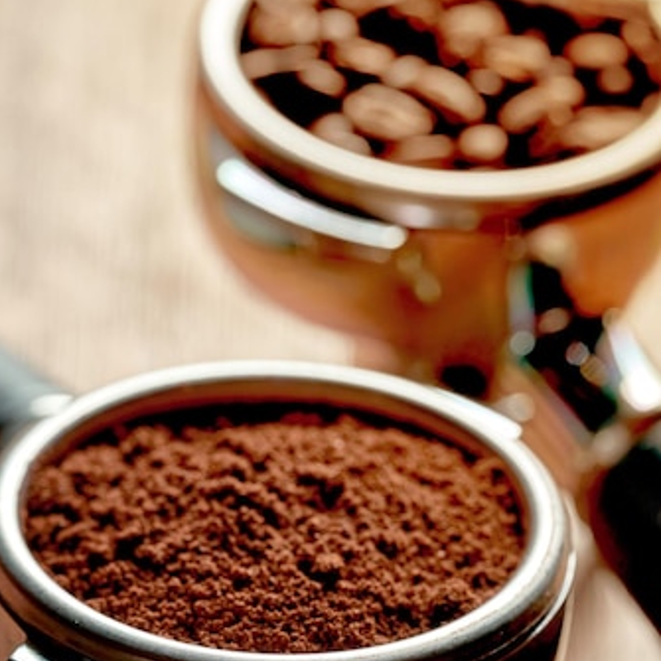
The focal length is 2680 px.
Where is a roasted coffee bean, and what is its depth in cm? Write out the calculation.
Location: (598, 127)
Endpoints: (561, 141), (642, 115)
Span in pixels = √((642 - 561)² + (141 - 115)²) = 85 px
Real span ≈ 1.1 cm
Distance from the camera = focal length × real span / span in pixels = 2680 × 1.1 / 85 = 34.7 cm
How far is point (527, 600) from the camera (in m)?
0.284
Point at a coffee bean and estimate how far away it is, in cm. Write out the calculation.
Location: (387, 113)
Endpoints: (344, 103), (435, 123)
Span in pixels = √((435 - 344)² + (123 - 103)²) = 93 px
Real span ≈ 1.2 cm
Distance from the camera = focal length × real span / span in pixels = 2680 × 1.2 / 93 = 34.6 cm
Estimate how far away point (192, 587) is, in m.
0.287
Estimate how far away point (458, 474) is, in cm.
30.4
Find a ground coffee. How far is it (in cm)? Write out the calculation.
Location: (277, 529)
Endpoints: (24, 525), (521, 537)
Span in pixels = √((521 - 24)² + (537 - 525)²) = 497 px
Real span ≈ 5.5 cm
Distance from the camera = focal length × real span / span in pixels = 2680 × 5.5 / 497 = 29.7 cm
